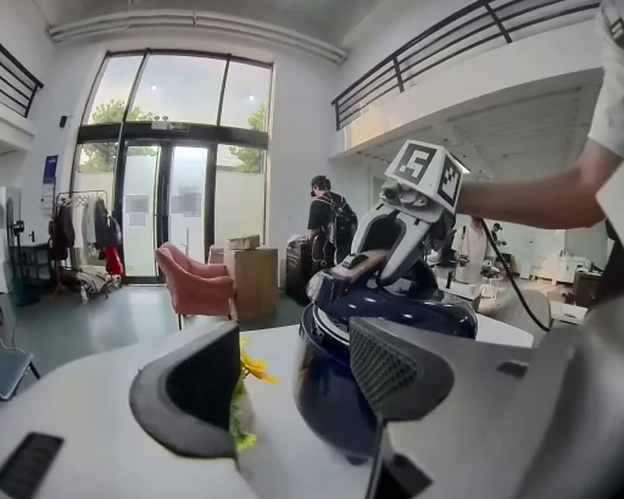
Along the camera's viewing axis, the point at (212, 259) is 253 centimetres out.
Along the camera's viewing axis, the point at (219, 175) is 281 centimetres out.
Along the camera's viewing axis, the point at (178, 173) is 247 centimetres out.
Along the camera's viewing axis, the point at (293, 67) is 280 centimetres out.
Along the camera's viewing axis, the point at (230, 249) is 196 centimetres out.
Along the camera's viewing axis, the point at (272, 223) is 318 centimetres out.
